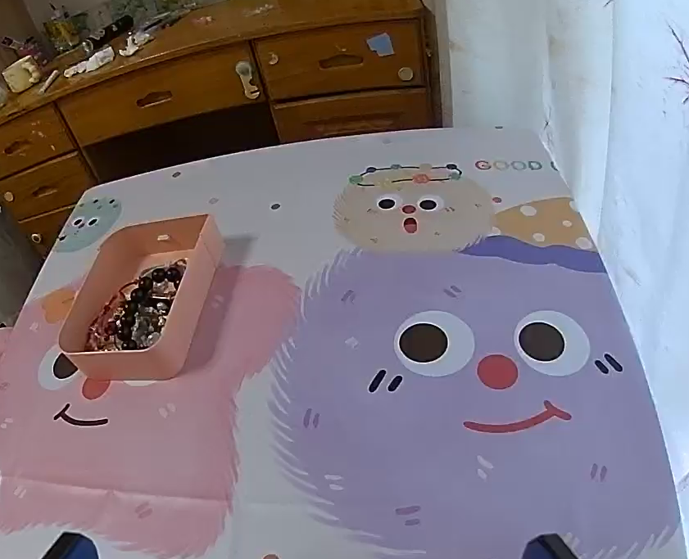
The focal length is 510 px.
How far is the spot at pixel (517, 475) located from the spot at pixel (455, 151)?
A: 193.4 centimeters B: 19.2 centimeters C: 41.5 centimeters D: 89.6 centimeters
C
Give me the range from the camera to the spot at pixel (189, 282).
A: 214.3 centimeters B: 45.4 centimeters C: 20.9 centimeters D: 98.6 centimeters
B
Estimate how far the spot at pixel (300, 527) lies from the spot at pixel (75, 3) in the physical scene.
A: 85.7 centimeters B: 166.7 centimeters
B
i need the depth for the spot at pixel (455, 151)
A: 96.1 centimeters B: 152.0 centimeters C: 60.8 centimeters D: 38.4 centimeters
C
Distance from camera: which is greater, the spot at pixel (491, 2) or the spot at pixel (517, 475)?
A: the spot at pixel (491, 2) B: the spot at pixel (517, 475)
A
